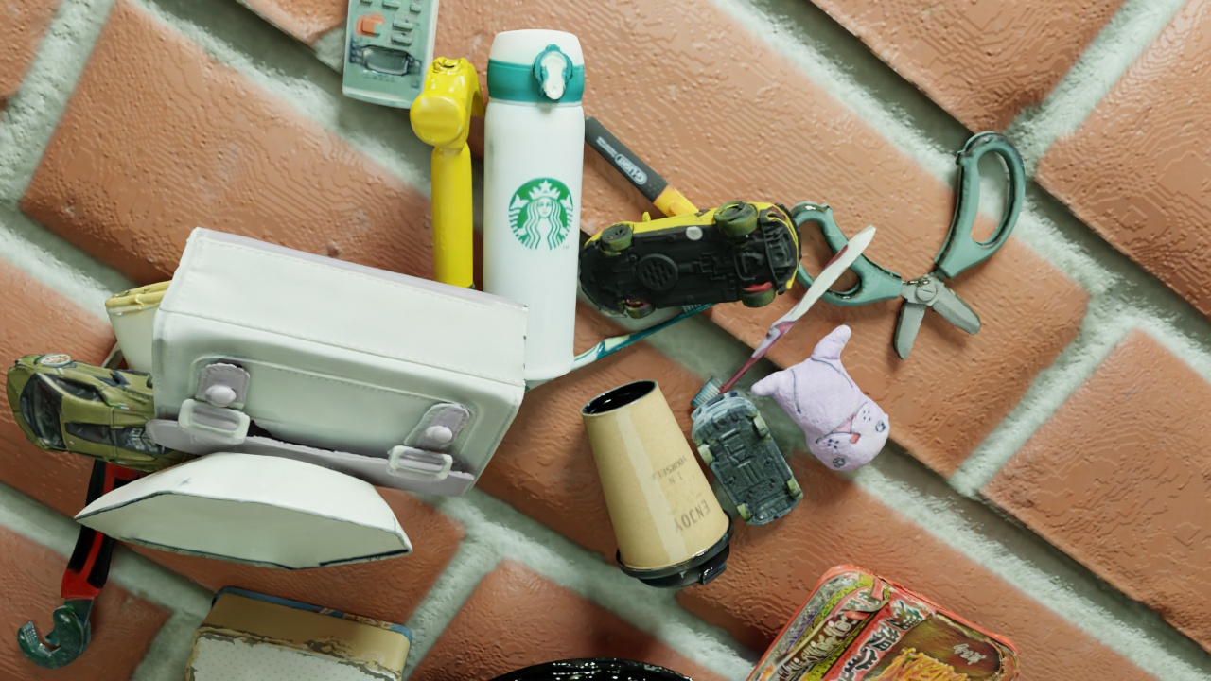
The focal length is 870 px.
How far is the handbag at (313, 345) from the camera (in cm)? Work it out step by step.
Edge pixels: (153, 330), (522, 402)
True span across the view ≈ 22.8 cm
Span in the image = √((522 - 153)² + (402 - 330)²) = 376 px
Distance from the camera = focal length × true span / span in the image = 870 × 22.8 / 376 = 52.8 cm
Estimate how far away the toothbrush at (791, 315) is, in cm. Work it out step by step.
Edge pixels: (874, 227), (694, 408)
True span across the view ≈ 18.4 cm
Span in the image = √((874 - 694)² + (408 - 227)²) = 255 px
Distance from the camera = focal length × true span / span in the image = 870 × 18.4 / 255 = 62.8 cm
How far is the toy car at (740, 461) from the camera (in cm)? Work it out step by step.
Edge pixels: (704, 385), (775, 519)
True span across the view ≈ 11.6 cm
Span in the image = √((775 - 704)² + (519 - 385)²) = 152 px
Distance from the camera = focal length × true span / span in the image = 870 × 11.6 / 152 = 66.4 cm
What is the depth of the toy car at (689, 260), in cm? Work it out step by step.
Edge pixels: (579, 270), (800, 248)
True span across the view ≈ 15.2 cm
Span in the image = √((800 - 579)² + (270 - 248)²) = 222 px
Distance from the camera = focal length × true span / span in the image = 870 × 15.2 / 222 = 59.6 cm
